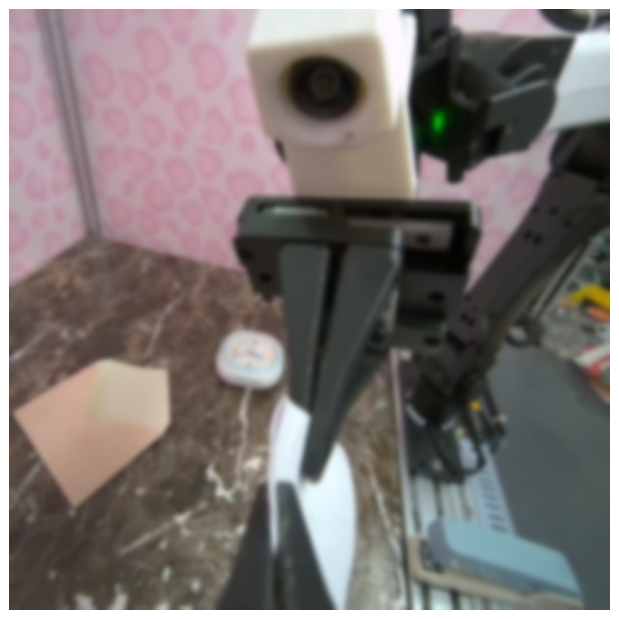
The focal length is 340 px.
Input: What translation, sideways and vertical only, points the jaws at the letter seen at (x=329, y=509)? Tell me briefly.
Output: Shift it 0.8 inches right and 1.0 inches down.
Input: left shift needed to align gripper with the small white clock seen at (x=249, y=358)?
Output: Yes.
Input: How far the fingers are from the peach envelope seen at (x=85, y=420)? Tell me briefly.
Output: That's about 16.7 inches.
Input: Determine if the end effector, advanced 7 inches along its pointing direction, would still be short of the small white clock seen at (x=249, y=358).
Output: Yes.
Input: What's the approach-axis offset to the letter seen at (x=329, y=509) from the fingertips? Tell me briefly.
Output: The letter seen at (x=329, y=509): 0.6 inches.
